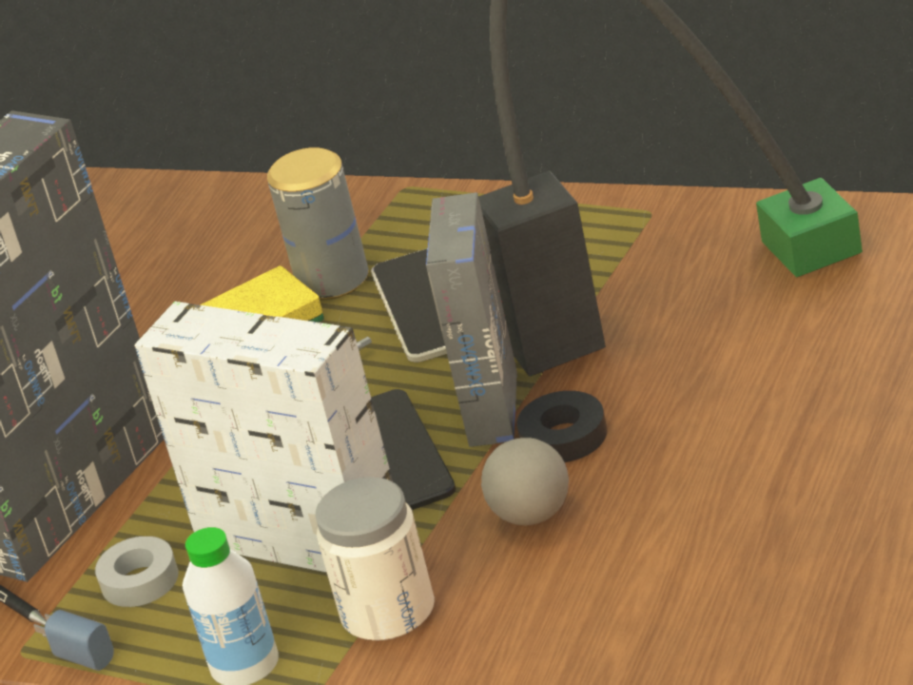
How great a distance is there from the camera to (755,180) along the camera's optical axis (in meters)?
3.795

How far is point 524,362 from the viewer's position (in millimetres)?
2193

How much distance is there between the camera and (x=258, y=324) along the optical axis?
197.4 cm

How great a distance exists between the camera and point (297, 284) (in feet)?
7.651

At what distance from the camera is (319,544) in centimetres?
202.4

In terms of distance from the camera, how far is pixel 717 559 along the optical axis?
196.6cm

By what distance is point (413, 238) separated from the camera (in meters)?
2.407

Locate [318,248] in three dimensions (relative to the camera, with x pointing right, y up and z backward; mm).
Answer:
(-120, 82, -2316)

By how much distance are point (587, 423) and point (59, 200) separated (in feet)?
1.470

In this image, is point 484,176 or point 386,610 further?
point 484,176

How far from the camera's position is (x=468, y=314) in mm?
2060

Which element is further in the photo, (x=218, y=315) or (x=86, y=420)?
(x=86, y=420)

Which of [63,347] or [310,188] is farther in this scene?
[310,188]

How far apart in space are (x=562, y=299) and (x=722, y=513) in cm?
25.7

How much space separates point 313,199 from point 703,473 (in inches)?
17.78

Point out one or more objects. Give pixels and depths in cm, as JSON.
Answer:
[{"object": "ball", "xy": [525, 481], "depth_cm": 199.8}]

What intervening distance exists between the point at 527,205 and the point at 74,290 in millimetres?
367

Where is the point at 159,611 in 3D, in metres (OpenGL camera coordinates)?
(-0.228, -0.206, -2.041)
